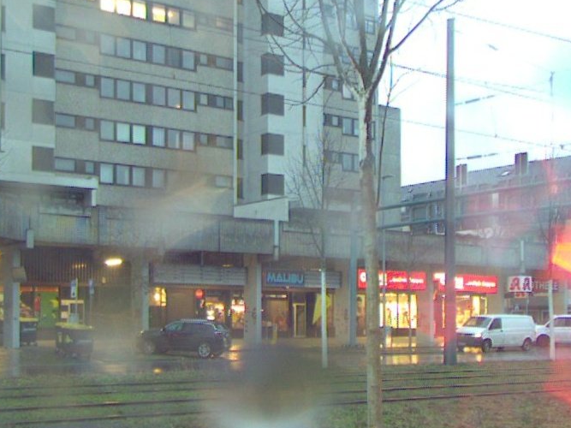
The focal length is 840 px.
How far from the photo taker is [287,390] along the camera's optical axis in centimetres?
1324

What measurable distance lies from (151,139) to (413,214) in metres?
22.7

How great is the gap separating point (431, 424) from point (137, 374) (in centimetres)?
793

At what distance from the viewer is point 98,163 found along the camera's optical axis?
55.1 meters

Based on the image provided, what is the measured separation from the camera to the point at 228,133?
62410 millimetres

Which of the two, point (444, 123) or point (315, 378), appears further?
point (444, 123)

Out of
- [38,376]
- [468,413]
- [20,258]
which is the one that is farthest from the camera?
[20,258]

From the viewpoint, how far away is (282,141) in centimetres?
6222

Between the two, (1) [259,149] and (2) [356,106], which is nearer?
(2) [356,106]

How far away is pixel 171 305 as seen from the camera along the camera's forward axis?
50.9m

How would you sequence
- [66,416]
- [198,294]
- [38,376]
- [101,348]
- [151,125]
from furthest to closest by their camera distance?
1. [151,125]
2. [198,294]
3. [101,348]
4. [38,376]
5. [66,416]

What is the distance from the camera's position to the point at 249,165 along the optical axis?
62193mm

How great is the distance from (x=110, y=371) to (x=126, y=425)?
27.8ft

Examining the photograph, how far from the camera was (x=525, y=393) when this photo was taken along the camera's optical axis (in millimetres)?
14002

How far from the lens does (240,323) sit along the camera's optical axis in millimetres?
48329

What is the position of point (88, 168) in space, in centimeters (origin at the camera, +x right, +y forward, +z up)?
(-1288, 5440, 296)

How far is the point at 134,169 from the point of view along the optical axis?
2245 inches

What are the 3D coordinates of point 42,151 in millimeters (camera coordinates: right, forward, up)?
(-14607, 49635, 3692)

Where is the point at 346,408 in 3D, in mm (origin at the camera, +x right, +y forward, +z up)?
(742, 10782, -2367)

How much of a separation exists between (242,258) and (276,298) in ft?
31.3

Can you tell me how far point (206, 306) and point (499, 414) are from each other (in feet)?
173

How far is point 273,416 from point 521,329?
43.0 m

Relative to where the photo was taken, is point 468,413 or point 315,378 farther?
point 315,378
